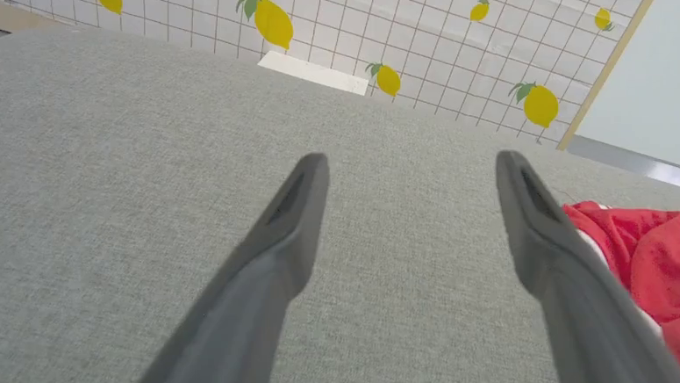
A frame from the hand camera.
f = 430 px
Query: Point (x=91, y=84) closer than 70 centimeters to the lens? Format: JSON
Result: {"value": true}
Query: Tell me the distance from the viewpoint to point (x=585, y=143). Report lengths in cm. Format: JSON
Result: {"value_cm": 109.9}
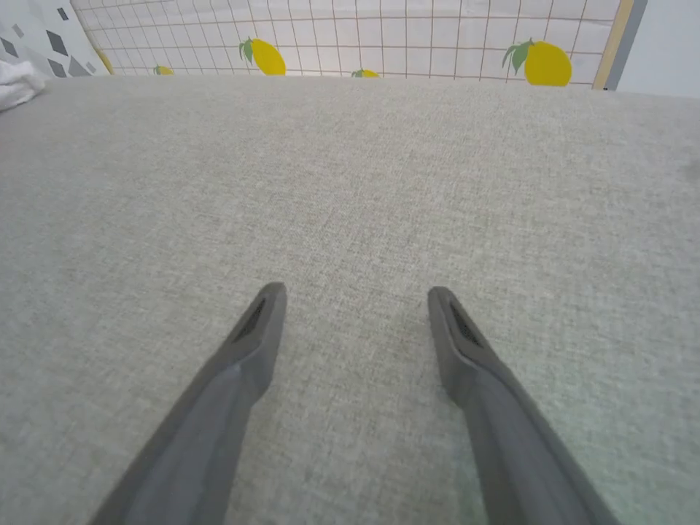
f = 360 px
Query: Point (x=507, y=140) closer than 7.8 centimeters to the lens? Format: JSON
Result: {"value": false}
Query: Tell me the distance from the viewpoint to point (x=306, y=67). Report lengths in cm. Format: JSON
Result: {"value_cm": 80.3}
